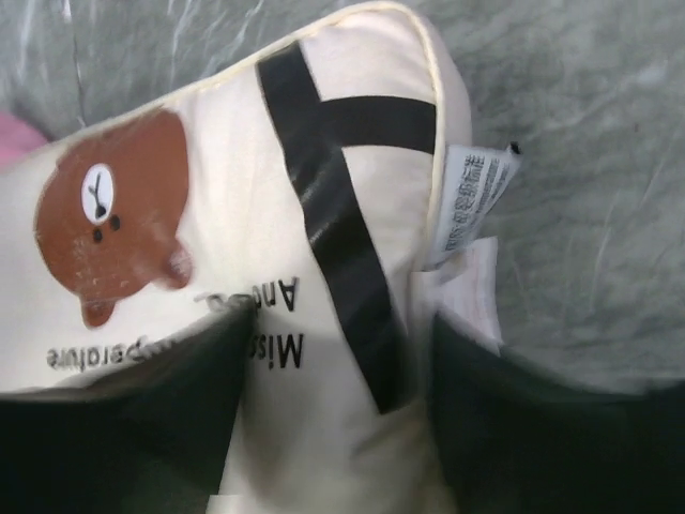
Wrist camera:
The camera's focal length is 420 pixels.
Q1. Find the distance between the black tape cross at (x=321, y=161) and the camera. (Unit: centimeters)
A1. 12.5 cm.

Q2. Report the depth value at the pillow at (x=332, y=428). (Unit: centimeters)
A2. 11.6 cm.

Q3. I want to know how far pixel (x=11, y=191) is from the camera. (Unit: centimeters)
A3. 20.7 cm.

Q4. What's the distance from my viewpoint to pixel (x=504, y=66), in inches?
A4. 6.9 in.

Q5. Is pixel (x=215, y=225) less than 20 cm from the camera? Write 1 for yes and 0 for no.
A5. 1

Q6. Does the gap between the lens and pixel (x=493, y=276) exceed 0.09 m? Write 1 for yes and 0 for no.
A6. 1

